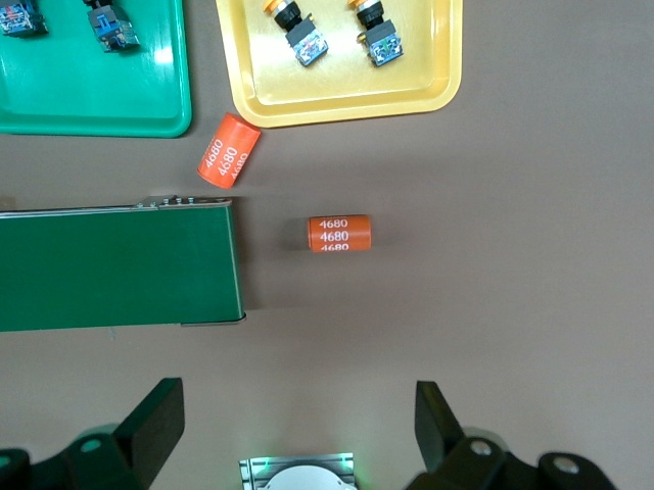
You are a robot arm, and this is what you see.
> Compute the distance along the gripper's forward axis from the finger tips to the yellow tray seen at (278, 92). [cm]
34.3 cm
> In this wrist-cam shot, is the yellow tray seen at (278, 92) on the left or the right side of the fingers?
left
> How far do you have to raise or lower the gripper, in its own frame, to point straight at the yellow tray seen at (278, 92), in cm?
20.9 cm up
